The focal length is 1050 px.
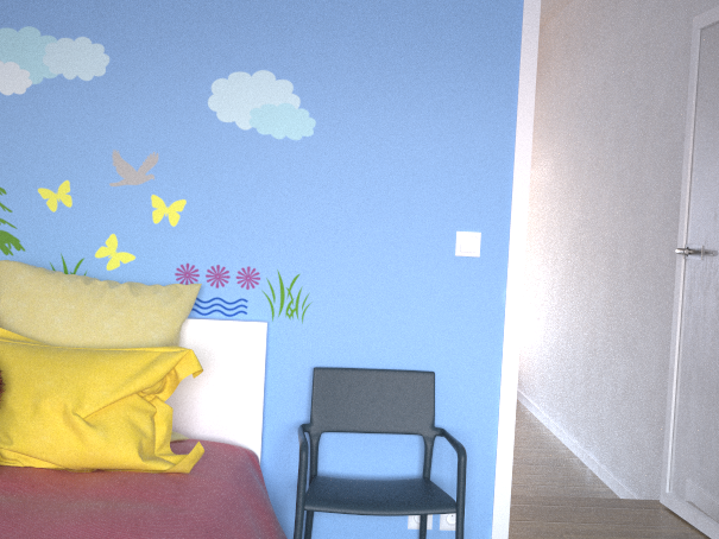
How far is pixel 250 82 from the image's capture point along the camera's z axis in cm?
336

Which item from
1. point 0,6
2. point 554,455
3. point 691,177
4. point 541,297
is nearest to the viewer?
point 0,6

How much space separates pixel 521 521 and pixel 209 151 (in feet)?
6.25

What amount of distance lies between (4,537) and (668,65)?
13.6 feet

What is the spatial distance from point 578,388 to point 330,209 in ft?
12.6

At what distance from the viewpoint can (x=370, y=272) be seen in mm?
3400

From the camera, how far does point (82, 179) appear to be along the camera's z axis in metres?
3.37

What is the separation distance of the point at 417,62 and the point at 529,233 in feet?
18.2

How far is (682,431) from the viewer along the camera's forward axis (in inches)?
169

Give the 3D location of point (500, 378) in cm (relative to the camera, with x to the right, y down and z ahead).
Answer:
(46, 36, 342)

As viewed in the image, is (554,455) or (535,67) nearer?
(535,67)

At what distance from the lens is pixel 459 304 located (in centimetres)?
341

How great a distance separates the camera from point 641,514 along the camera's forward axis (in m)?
4.28

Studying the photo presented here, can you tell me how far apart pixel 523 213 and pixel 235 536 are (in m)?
1.46

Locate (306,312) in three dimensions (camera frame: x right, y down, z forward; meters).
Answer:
(-0.17, 0.14, 3.40)

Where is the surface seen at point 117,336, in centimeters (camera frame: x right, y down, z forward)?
(-69, 19, 304)

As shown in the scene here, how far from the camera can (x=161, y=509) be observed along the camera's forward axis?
2.42 m

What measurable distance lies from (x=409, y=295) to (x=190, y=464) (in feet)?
3.22

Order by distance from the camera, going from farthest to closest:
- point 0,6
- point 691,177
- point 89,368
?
1. point 691,177
2. point 0,6
3. point 89,368

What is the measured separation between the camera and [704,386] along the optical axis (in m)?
4.10

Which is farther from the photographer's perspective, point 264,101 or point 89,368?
point 264,101

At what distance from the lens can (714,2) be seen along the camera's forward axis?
183 inches

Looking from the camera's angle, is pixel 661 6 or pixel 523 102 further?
pixel 661 6
